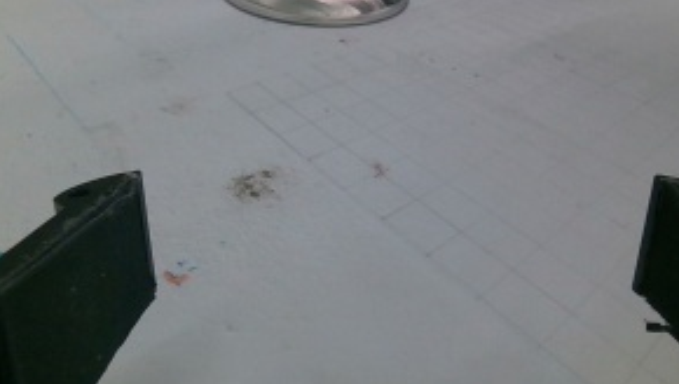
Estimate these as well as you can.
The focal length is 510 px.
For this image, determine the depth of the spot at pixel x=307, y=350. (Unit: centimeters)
15.8 centimeters
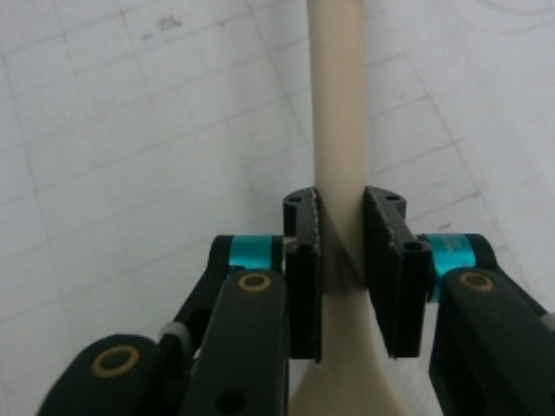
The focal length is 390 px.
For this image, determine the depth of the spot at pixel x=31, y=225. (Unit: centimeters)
13.7 centimeters
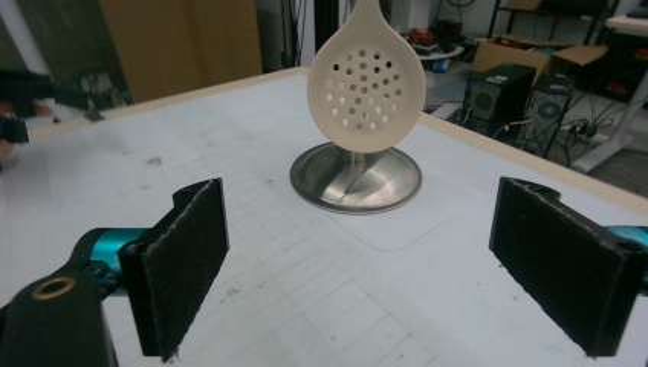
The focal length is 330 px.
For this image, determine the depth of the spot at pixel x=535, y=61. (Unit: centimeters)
212.1 centimeters
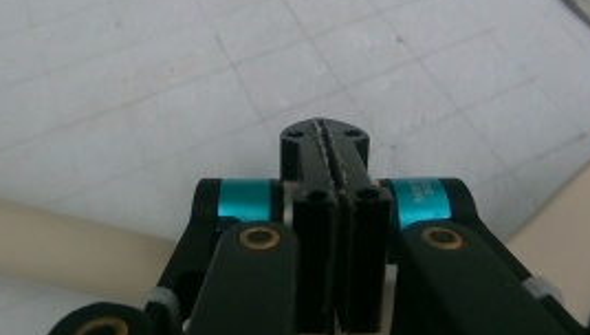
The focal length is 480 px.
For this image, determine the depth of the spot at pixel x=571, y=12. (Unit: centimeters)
14.4 centimeters
